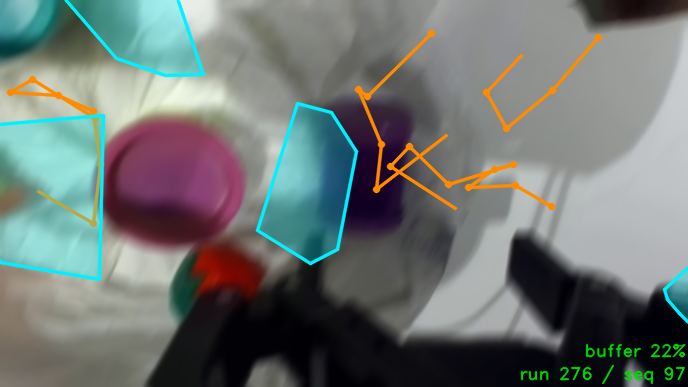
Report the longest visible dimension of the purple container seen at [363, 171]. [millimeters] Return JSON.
{"result_mm": 68}
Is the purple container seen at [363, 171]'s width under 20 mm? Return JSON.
{"result": false}
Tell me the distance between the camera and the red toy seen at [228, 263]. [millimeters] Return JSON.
{"result_mm": 201}
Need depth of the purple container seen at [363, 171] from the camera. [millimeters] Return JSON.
{"result_mm": 185}
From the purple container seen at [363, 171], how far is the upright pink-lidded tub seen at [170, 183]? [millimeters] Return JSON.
{"result_mm": 83}
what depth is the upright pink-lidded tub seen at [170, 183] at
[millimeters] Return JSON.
{"result_mm": 147}
